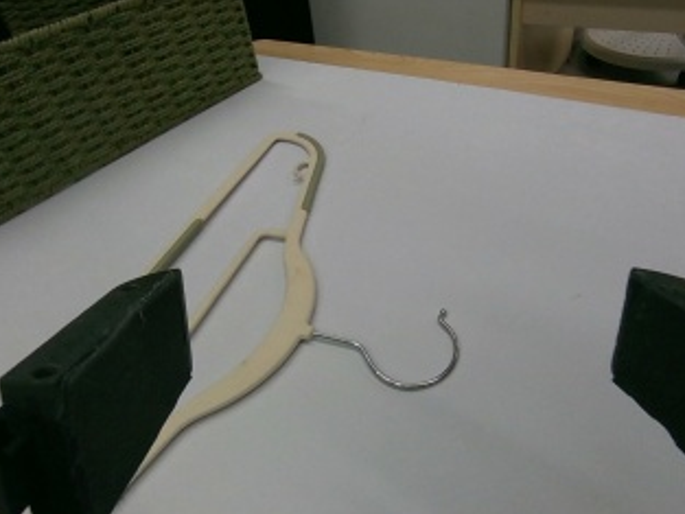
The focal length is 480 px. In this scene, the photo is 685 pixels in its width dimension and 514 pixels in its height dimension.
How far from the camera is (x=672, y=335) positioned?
0.259ft

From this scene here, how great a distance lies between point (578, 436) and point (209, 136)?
39.9cm

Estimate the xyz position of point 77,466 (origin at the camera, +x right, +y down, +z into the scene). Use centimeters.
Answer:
(-3.5, 2.8, 6.3)

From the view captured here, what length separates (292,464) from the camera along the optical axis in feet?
0.68

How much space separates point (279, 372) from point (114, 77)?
0.33 metres

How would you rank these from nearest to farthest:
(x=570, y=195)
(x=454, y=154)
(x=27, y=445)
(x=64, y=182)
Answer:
(x=27, y=445), (x=570, y=195), (x=454, y=154), (x=64, y=182)

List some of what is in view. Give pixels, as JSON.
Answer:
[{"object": "hanger", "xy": [294, 281]}]

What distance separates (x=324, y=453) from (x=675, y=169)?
29.5 cm

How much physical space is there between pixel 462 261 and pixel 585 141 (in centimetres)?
16.3

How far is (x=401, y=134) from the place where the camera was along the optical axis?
0.41m

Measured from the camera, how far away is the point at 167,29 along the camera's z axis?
0.45 m

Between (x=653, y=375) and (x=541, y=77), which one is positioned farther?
(x=541, y=77)

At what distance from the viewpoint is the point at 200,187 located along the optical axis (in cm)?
39.5

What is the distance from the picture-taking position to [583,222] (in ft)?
0.96

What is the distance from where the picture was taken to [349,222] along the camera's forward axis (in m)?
0.33

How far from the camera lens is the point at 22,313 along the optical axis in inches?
12.28

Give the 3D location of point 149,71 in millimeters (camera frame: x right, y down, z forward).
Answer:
(-181, -175, 451)

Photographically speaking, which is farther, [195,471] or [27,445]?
[195,471]
